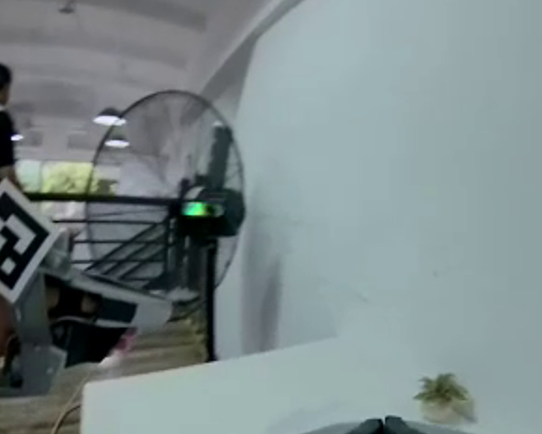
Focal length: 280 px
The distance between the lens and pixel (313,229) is 0.879 meters.
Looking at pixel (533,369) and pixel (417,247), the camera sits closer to pixel (533,369).
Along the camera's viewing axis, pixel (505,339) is 0.314 meters out.
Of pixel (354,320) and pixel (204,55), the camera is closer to pixel (354,320).
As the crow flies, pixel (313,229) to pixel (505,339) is 0.631 meters.
